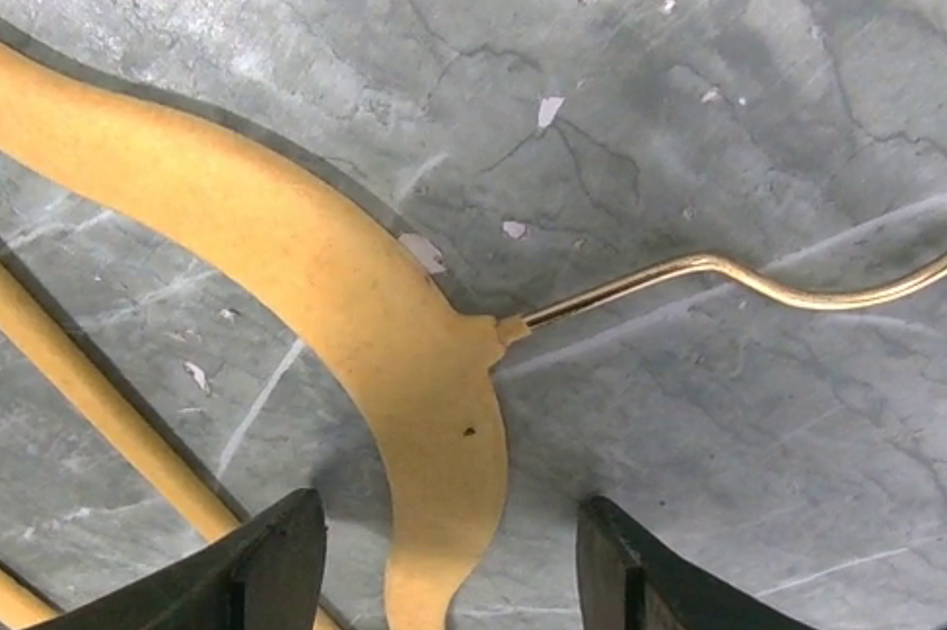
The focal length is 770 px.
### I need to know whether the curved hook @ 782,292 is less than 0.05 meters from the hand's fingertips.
No

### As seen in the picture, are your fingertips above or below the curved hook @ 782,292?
Below

